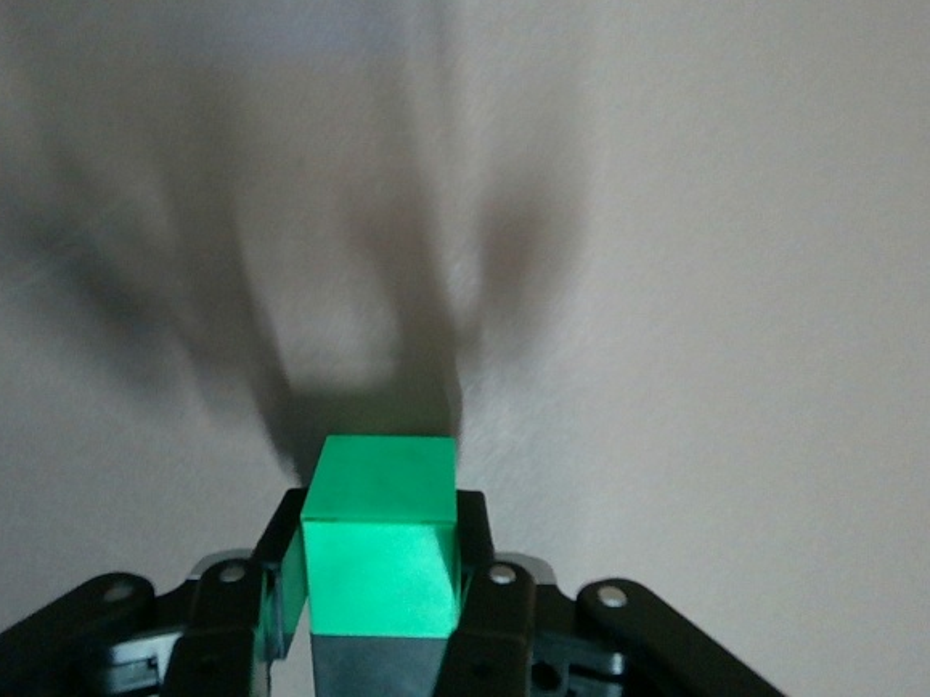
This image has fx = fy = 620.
From the image, the width of the green cube is estimated at 3.2 cm.
End to end, the green cube spans about 4.6 cm.
